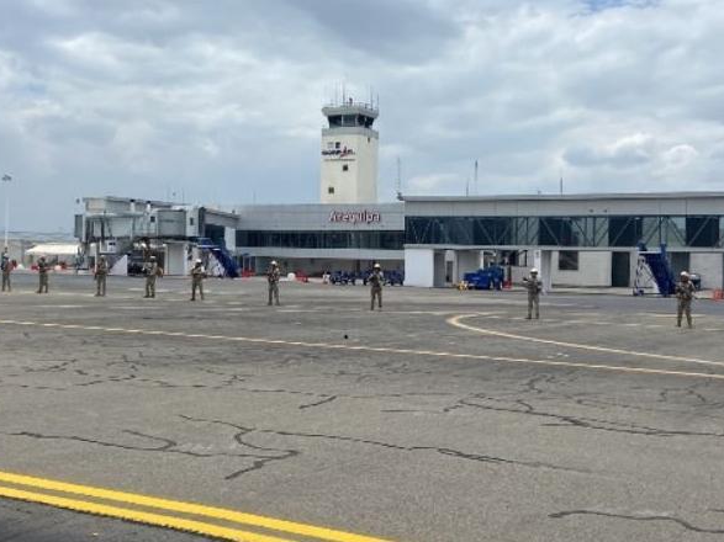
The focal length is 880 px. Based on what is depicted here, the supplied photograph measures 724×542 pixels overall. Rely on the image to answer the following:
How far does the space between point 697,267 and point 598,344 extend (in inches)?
2483

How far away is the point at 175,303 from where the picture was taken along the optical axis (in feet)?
104

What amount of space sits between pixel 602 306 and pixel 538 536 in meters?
35.4

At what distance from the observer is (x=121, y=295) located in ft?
125

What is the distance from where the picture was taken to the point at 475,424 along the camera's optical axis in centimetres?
876

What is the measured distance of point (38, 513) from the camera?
18.1 feet

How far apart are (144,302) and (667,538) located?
2874 centimetres

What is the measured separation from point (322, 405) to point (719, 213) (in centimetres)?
5876

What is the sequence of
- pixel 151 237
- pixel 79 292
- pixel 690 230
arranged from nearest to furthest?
pixel 79 292 < pixel 690 230 < pixel 151 237

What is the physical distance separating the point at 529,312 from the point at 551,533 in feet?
74.3

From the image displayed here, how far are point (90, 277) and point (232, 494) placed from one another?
62.8 meters

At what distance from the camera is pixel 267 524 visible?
5.35m

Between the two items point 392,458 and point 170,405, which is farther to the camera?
point 170,405

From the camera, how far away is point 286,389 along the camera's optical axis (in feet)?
35.7

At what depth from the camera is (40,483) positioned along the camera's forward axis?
20.3 ft

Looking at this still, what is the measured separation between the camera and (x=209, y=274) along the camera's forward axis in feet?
244

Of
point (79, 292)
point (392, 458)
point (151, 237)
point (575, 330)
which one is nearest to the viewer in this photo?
point (392, 458)

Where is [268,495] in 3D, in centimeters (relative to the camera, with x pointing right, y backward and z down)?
(-64, -599, 153)

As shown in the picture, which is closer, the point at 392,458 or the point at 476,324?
the point at 392,458

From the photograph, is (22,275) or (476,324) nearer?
(476,324)

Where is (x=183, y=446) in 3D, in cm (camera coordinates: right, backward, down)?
(-152, -746, 149)

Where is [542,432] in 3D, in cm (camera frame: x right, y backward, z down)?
(172, -838, 155)

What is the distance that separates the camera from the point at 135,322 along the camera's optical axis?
21832 mm
